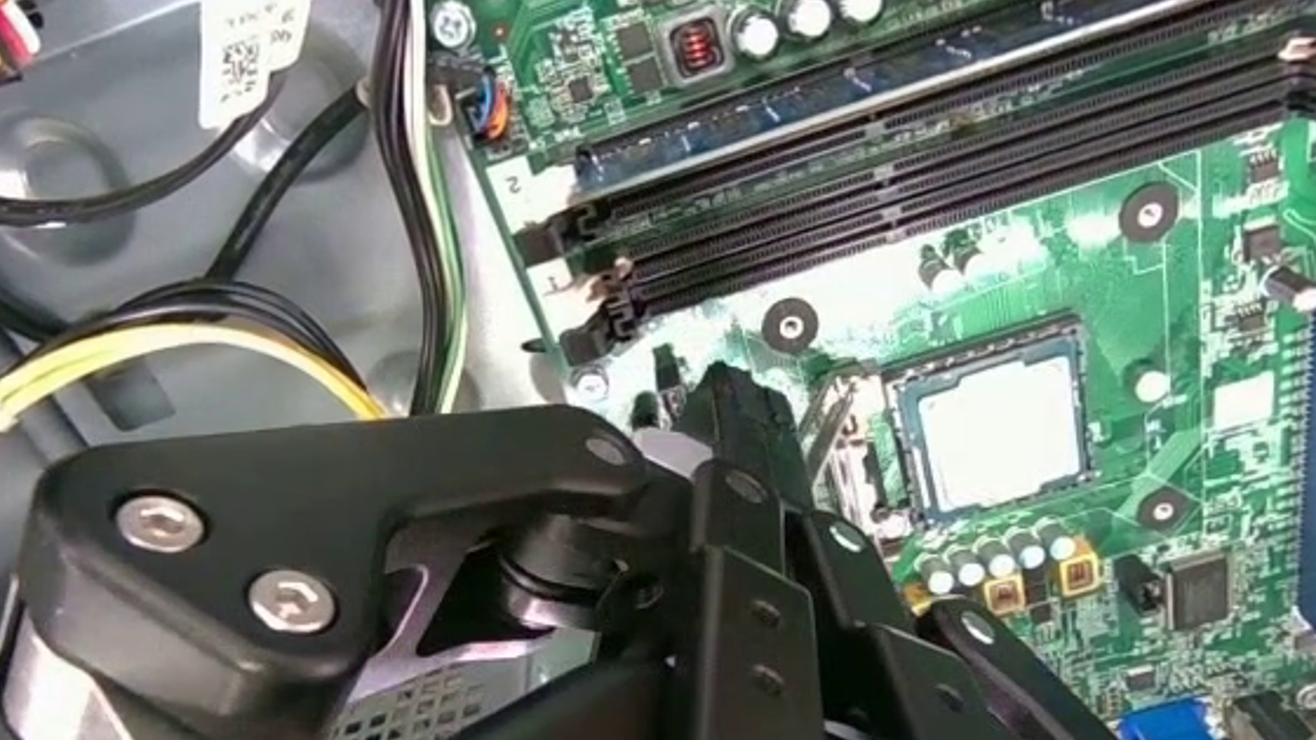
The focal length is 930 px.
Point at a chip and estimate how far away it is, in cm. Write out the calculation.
Location: (1197, 581)
Edges: (1169, 592), (1230, 592)
Apparent span = 1230 - 1169 = 61 px
Actual span ≈ 1.6 cm
Depth = focal length × actual span / apparent span = 930 × 1.6 / 61 = 24.4 cm
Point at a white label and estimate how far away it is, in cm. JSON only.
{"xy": [236, 17], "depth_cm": 9.0}
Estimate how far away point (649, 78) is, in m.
0.168
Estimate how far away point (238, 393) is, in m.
0.207
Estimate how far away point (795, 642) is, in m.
0.091
